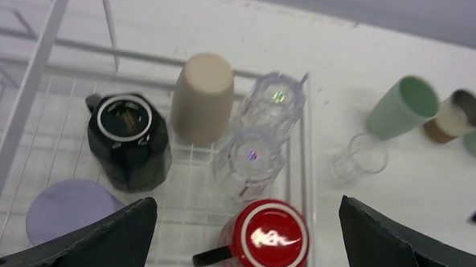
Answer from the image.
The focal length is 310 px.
What is the camera-frame offset (left/right, up/down, forward/back) of the red cup @ x=263, y=244 relative to the rack @ x=45, y=151? I need it in inches. right by 11, down by 4, back by 4
Is the rack @ x=45, y=151 sitting left or right of the green cup @ x=406, y=111 in the photo? left
Relative to the red cup @ x=263, y=244, is the green cup @ x=406, y=111 farther from or closer to the camera? farther
Judging by the image, which way, down or up, should the red cup @ x=263, y=244 go to reach the green cup @ x=406, y=111? up
